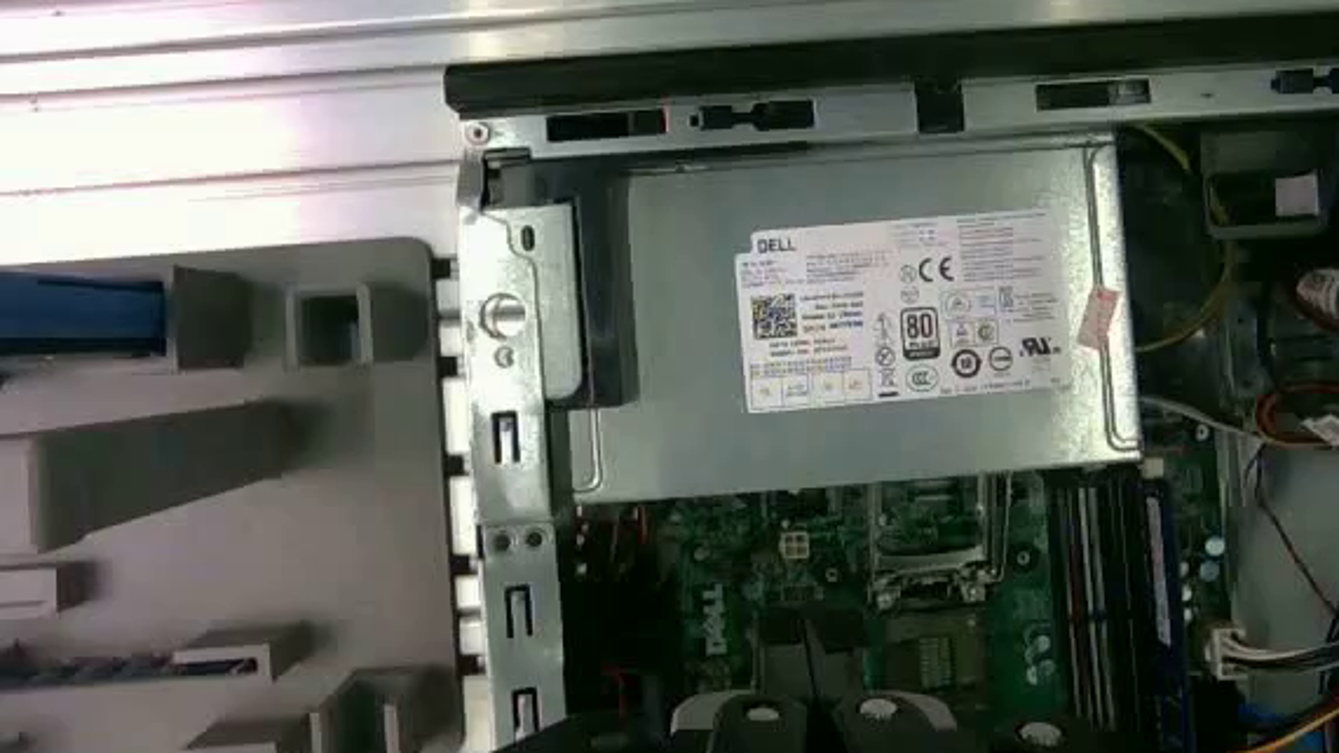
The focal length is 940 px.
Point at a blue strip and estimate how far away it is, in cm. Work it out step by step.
Pixel: (83, 310)
Opposite edges: (83, 277), (83, 353)
Span in pixels = 353 - 277 = 76 px
Real span ≈ 2.4 cm
Depth = focal length × real span / span in pixels = 940 × 2.4 / 76 = 29.7 cm
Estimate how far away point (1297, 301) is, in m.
0.32
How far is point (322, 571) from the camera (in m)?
0.36
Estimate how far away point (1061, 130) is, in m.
0.22
